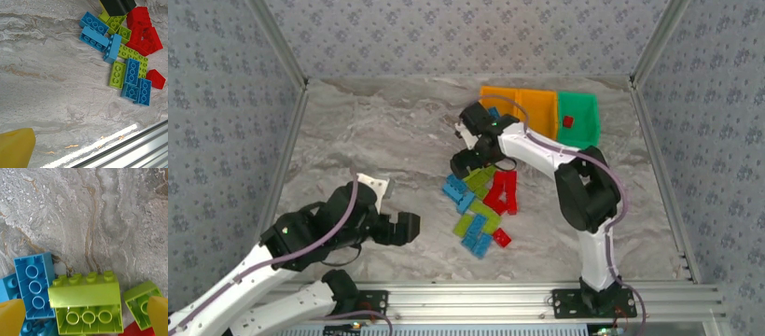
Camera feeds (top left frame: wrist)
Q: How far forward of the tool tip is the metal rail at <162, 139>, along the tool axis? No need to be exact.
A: 0.19 meters
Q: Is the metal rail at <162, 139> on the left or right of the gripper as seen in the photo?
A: Right
